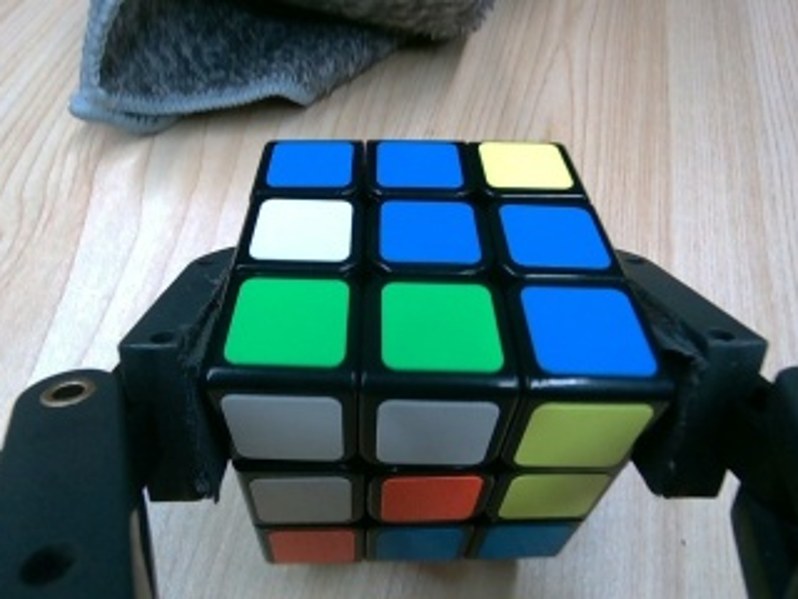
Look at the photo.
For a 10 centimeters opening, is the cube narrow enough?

Yes

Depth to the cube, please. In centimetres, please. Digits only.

7.3

